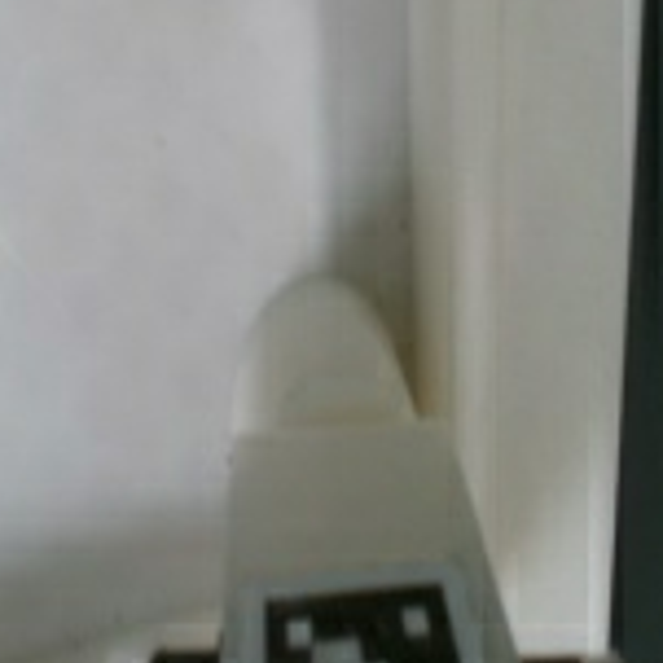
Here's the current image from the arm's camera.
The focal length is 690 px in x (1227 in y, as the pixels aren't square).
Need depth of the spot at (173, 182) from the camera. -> Roughly 0.122 metres.
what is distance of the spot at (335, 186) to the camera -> Roughly 0.127 metres.
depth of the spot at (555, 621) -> Roughly 0.122 metres.
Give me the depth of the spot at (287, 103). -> Roughly 0.122 metres.
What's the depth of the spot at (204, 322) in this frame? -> Roughly 0.128 metres.
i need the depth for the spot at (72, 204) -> Roughly 0.120 metres.
